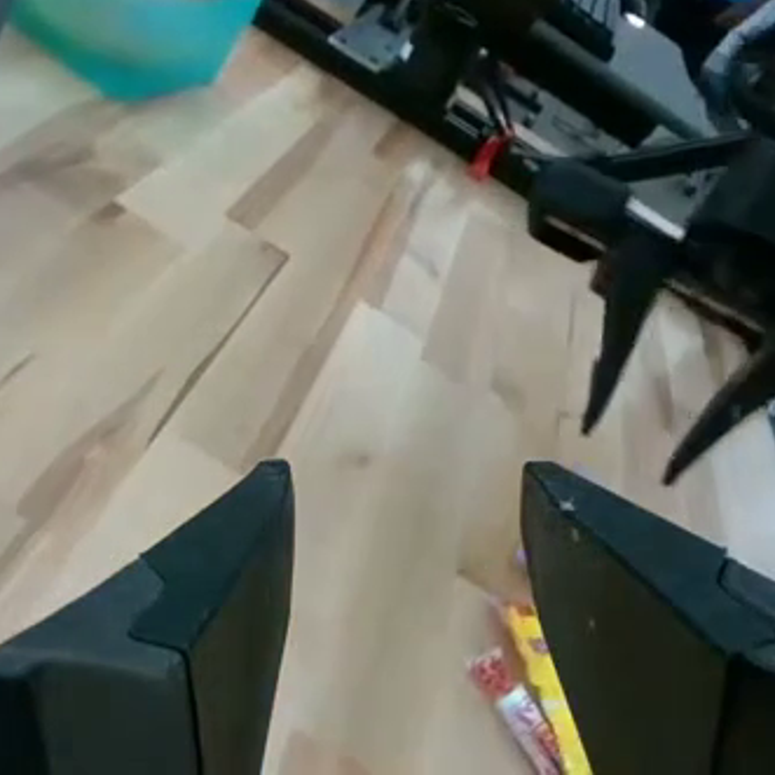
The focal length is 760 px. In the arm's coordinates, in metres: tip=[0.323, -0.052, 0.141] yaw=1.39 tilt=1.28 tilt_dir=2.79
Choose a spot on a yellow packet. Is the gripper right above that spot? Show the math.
Yellow packet: pixel (518, 631)
Where the gripper would land: below the picture
Error right in the picture ≈ 0.143 m
Error up in the picture ≈ 0.091 m
Picture right, in the arm's axes = (cos(yaw), sin(yaw)) = (cos(1.39), sin(1.39)) = (0.180, 0.984)
Picture up, in the arm's axes = (-sin(yaw), cos(yaw)) = (-0.984, 0.180)
Move = error right × picture right + error up × picture up = 0.143 × (0.180, 0.984) + 0.091 × (-0.984, 0.180) = (-0.064, 0.157) m
Target = tip + move = (0.323, -0.052) + (-0.064, 0.157) = (0.259, 0.105) m
Length of the move = √((-0.064)² + 0.157²) = 0.170 m
Lined up (within 0.02 m)? 0.170 ≥ 0.02, so no
